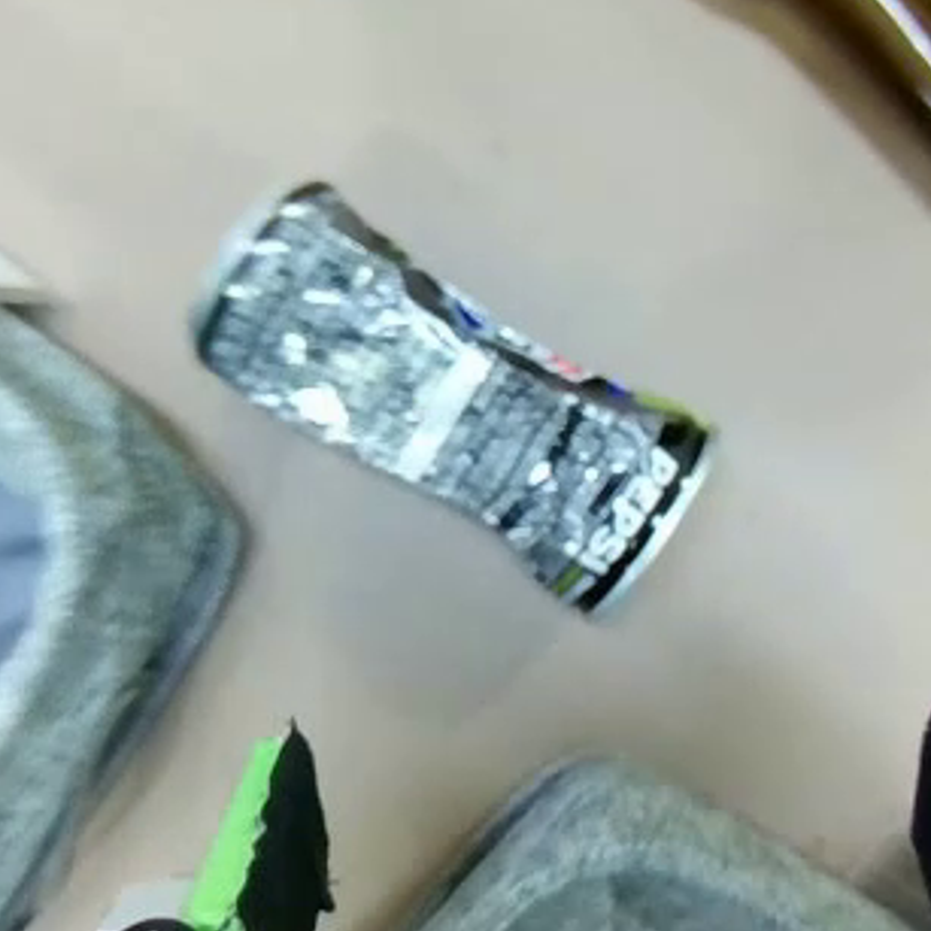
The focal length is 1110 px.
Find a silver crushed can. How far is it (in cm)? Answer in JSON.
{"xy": [322, 322], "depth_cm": 22.5}
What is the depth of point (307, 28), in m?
0.275
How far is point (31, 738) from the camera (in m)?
0.189
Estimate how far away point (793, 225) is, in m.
0.259
